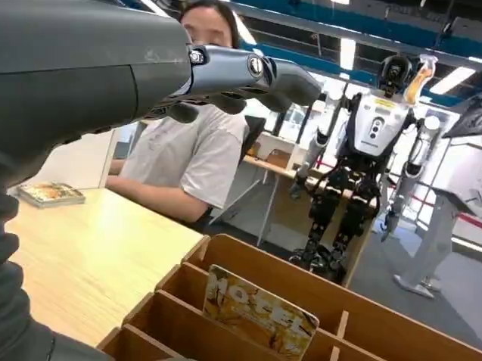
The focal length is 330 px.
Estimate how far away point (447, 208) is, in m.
2.877
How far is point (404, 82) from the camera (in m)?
1.822
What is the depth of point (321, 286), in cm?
17.2
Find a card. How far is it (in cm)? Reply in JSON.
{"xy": [261, 314], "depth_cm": 13.2}
